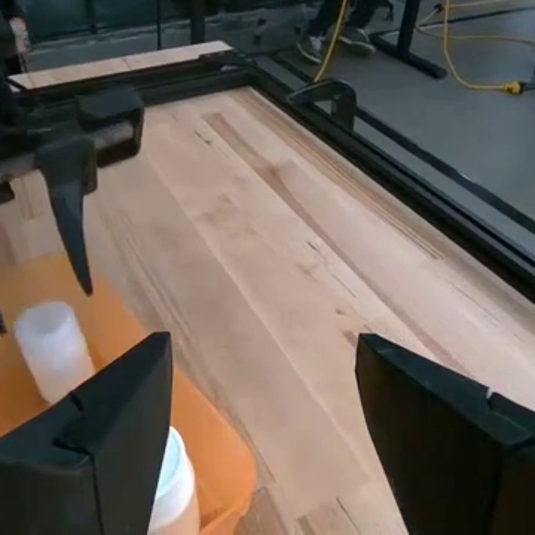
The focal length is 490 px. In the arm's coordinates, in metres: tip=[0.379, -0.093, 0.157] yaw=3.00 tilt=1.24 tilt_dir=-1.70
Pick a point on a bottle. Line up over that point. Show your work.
Bottle: at (176, 513)
Going straight down, the gripper lands: below the picture
Gap right in the picture: about -0.035 m
Gap up in the picture: about 0.010 m
Picture right, in the arm's axes = (cos(yaw), sin(yaw)) = (cos(3.00), sin(3.00)) = (-0.990, 0.141)
Picture up, in the arm's axes = (-sin(yaw), cos(yaw)) = (-0.141, -0.990)
Move = gap right * picture right + gap up * picture up = -0.035 * (-0.990, 0.141) + 0.010 * (-0.141, -0.990) = (0.033, -0.015) m
Target = tip + move = (0.379, -0.093) + (0.033, -0.015) = (0.412, -0.108) m
Length of the move = sqrt(0.033^2 + (-0.015)^2) = 0.036 m
Lined up to begin with (within 0.02 m)? 0.036 >= 0.02, so no
